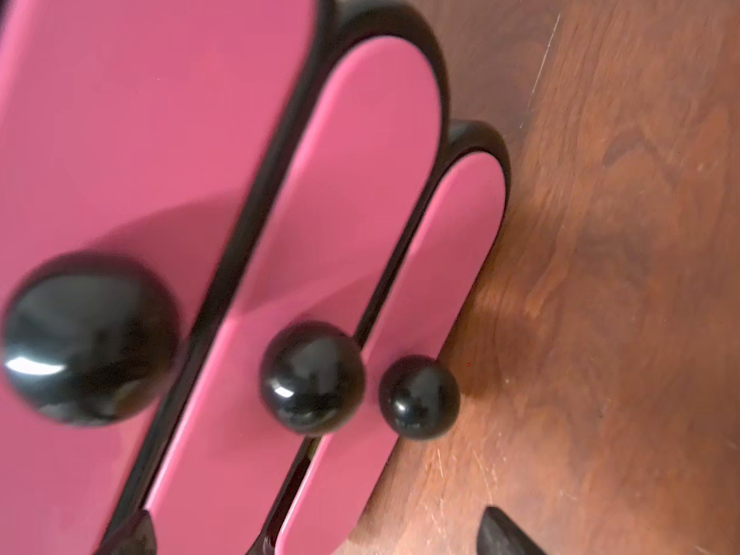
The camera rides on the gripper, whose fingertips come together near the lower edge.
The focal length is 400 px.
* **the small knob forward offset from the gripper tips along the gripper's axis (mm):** 53
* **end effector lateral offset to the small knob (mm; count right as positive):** +35
